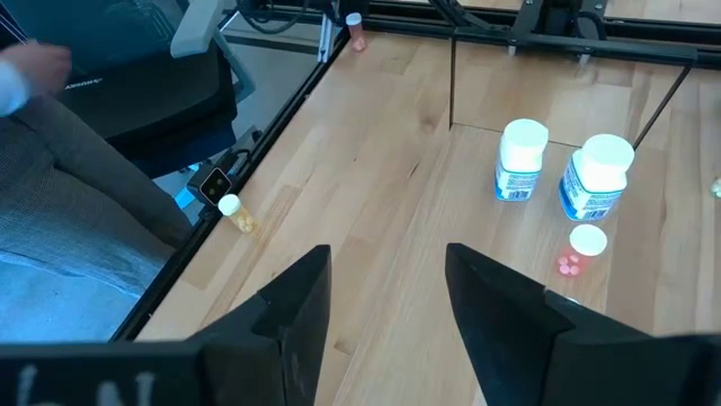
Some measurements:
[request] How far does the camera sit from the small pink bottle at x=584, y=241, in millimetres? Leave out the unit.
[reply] 303
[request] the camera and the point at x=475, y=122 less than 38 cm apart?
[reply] no
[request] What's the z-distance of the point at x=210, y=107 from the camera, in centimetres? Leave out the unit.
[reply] 100.0
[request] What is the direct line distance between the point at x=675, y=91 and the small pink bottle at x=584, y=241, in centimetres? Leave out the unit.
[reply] 36.7
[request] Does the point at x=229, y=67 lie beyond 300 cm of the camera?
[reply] no
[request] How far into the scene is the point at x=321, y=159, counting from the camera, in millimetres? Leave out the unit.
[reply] 549
